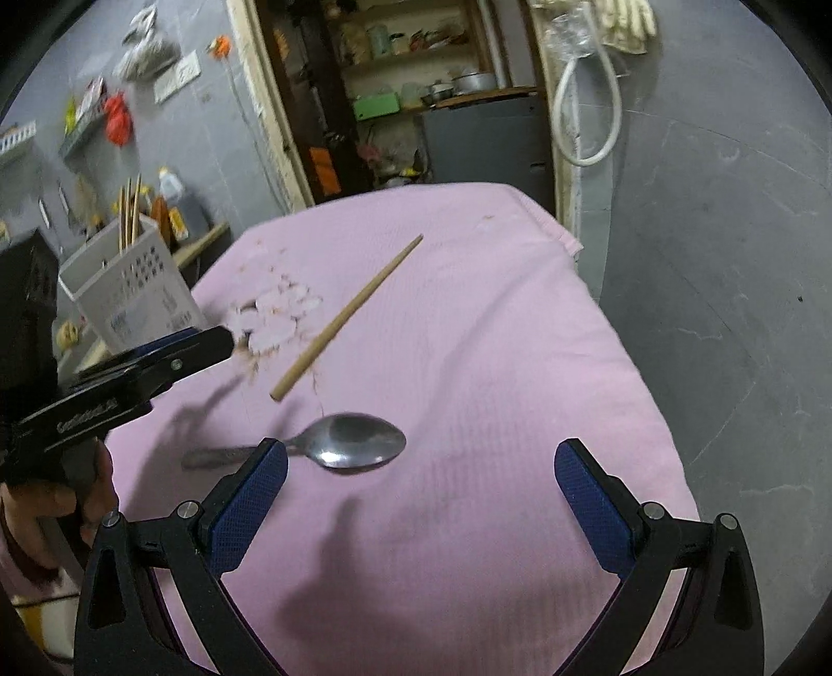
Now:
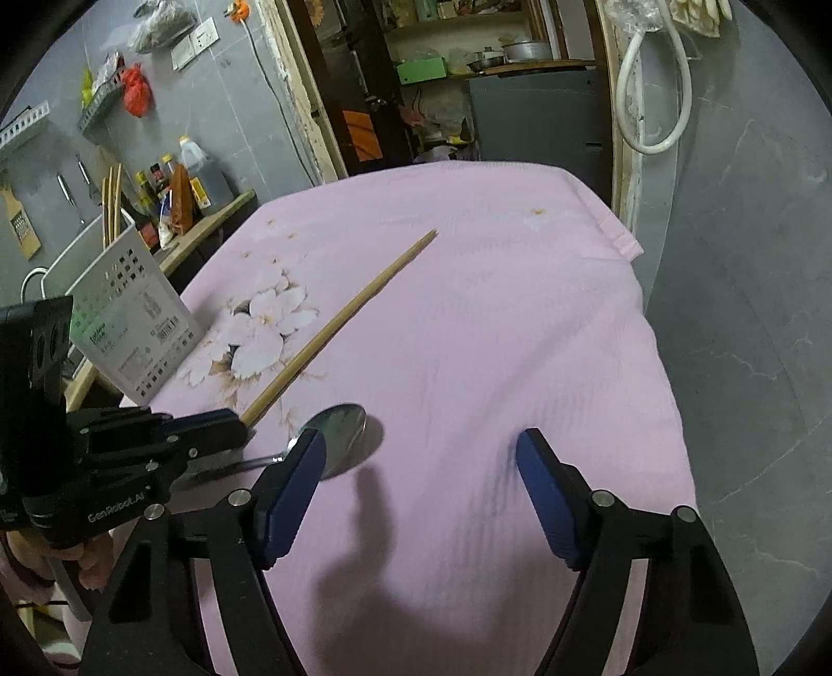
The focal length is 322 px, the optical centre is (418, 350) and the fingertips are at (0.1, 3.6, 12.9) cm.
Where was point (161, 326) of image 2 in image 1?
[176, 320]
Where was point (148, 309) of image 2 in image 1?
[166, 303]
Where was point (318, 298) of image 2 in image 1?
[320, 289]
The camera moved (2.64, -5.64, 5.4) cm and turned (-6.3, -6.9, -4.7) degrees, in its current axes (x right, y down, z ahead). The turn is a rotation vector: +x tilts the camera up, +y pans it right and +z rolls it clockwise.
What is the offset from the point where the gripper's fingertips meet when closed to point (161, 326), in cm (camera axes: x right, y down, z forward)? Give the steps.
In image 1: (176, 320)
Lens distortion: too large to triangulate
Depth by eye: about 22.3 cm
Right of the camera: about -23.4 cm
Down from the camera: about -2.2 cm
Offset = (right, down, depth) - fingertips = (-23.4, -2.2, 22.3) - (0.1, 3.6, 12.9) = (-23.5, -5.8, 9.4) cm
Is that point where the fingertips would close? no
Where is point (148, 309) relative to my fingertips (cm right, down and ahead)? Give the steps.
In image 1: (166, 303)
Lens distortion: too large to triangulate
Depth by eye: about 20.7 cm
Right of the camera: about -23.8 cm
Down from the camera: about -3.7 cm
Offset = (right, down, depth) - fingertips = (-23.8, -3.7, 20.7) - (0.1, 3.6, 12.9) = (-23.9, -7.3, 7.8) cm
Is that point where the fingertips would close? no
